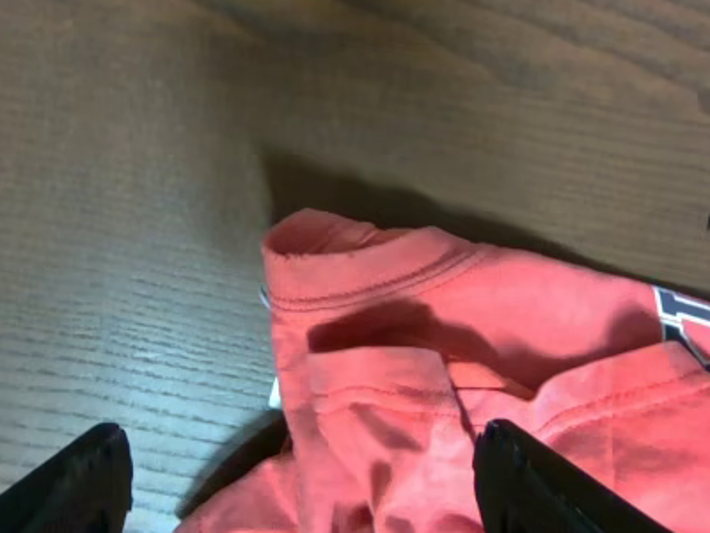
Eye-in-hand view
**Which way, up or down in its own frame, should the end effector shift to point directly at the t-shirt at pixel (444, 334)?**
down

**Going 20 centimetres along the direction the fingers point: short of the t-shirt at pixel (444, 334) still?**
nope

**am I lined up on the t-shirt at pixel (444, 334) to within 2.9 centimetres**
nope

